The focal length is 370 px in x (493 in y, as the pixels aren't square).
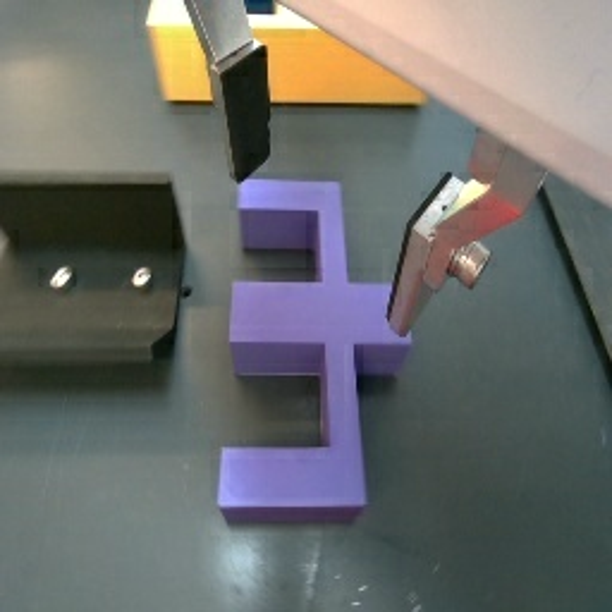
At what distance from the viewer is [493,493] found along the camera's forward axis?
0.663ft

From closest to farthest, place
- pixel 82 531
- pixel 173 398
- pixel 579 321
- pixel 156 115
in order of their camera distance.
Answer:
pixel 82 531 → pixel 173 398 → pixel 579 321 → pixel 156 115

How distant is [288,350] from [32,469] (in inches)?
5.68

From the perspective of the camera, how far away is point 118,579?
178mm

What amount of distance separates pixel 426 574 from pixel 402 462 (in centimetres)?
4.2

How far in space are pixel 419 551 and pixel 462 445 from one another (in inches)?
2.05

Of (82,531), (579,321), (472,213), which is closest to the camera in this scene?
(472,213)

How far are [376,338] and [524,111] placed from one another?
0.150 meters

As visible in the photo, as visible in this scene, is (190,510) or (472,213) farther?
(190,510)

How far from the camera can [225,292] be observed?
0.248 meters

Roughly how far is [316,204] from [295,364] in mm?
81

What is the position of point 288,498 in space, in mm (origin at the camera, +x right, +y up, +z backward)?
(-5, -65, -168)

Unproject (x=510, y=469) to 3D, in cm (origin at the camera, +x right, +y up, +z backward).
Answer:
(11.9, -6.9, -20.8)

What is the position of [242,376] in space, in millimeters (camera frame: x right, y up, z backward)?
(-34, -32, -224)

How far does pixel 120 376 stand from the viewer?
22.0cm

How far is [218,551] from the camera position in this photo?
0.185 metres

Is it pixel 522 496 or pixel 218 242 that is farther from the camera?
pixel 218 242

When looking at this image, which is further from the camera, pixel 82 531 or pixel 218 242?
pixel 218 242

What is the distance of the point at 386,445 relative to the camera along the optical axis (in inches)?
8.29

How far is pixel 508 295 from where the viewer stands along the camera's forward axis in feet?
0.844

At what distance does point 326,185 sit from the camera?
25.1cm

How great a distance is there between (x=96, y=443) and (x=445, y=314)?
22.1cm

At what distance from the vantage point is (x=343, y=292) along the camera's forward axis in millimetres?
216
